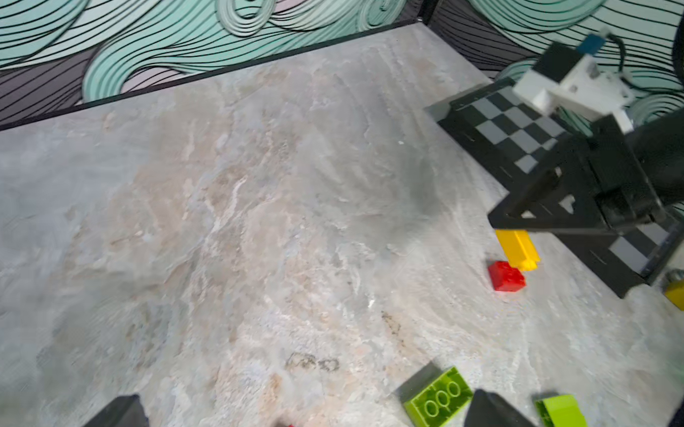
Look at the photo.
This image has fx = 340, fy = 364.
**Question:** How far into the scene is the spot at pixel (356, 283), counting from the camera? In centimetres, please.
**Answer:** About 41.1 cm from the camera.

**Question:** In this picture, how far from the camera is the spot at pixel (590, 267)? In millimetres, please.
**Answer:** Its depth is about 523 mm.

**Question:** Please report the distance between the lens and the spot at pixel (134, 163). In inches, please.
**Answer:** Around 16.3 in.

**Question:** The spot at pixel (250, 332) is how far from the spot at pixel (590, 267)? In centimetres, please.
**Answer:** They're about 47.9 cm apart.

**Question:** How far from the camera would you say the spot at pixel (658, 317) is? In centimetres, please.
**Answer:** About 51.3 cm.

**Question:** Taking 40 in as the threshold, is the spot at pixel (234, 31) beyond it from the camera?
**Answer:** Nope.

